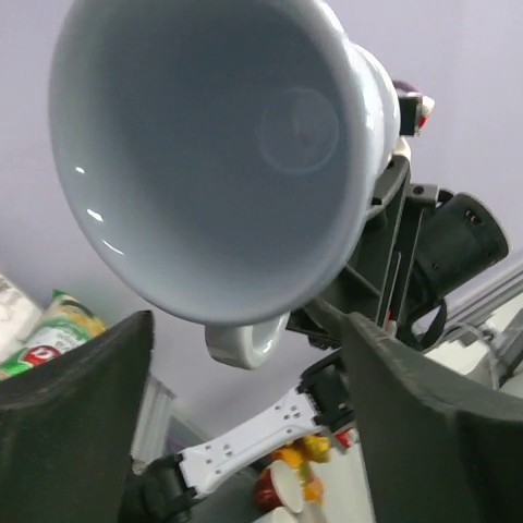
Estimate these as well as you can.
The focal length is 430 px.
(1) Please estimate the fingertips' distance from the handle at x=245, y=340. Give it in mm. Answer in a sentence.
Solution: From the end effector fingertips to the handle at x=245, y=340 it is 24 millimeters.
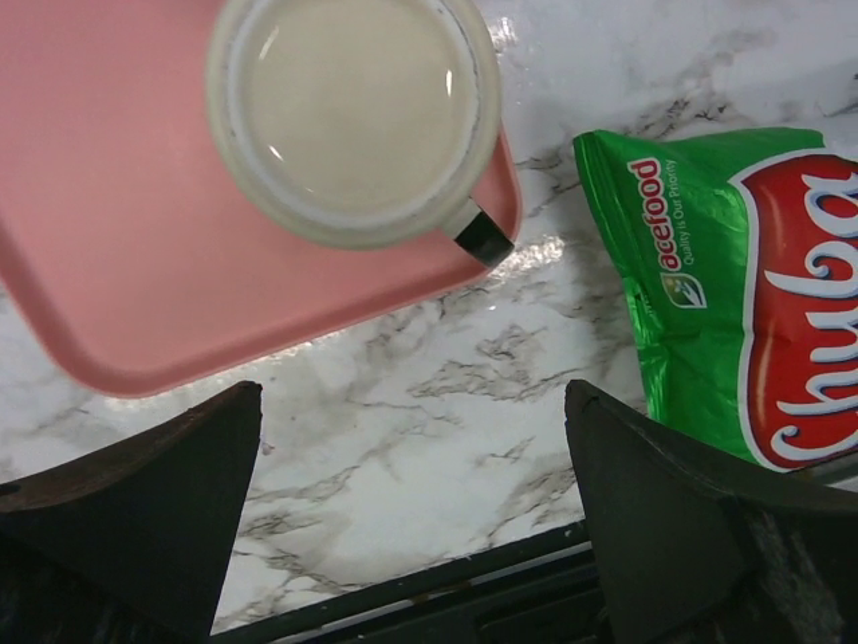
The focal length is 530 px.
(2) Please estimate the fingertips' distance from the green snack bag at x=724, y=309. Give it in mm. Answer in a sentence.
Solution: From the end effector fingertips to the green snack bag at x=724, y=309 it is 125 millimeters.
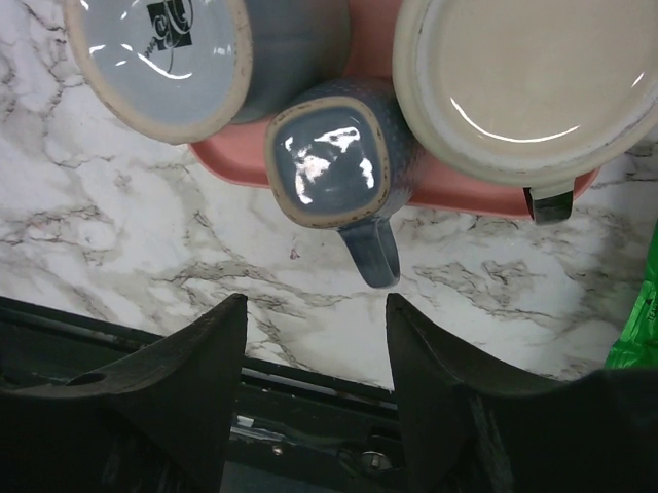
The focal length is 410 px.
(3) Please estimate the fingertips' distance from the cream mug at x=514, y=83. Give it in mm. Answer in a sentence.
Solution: From the end effector fingertips to the cream mug at x=514, y=83 it is 96 millimeters.
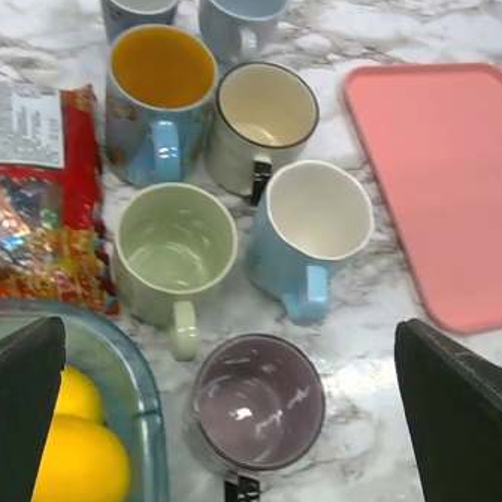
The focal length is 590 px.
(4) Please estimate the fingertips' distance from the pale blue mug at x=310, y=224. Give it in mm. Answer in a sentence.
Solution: From the end effector fingertips to the pale blue mug at x=310, y=224 it is 311 millimeters.
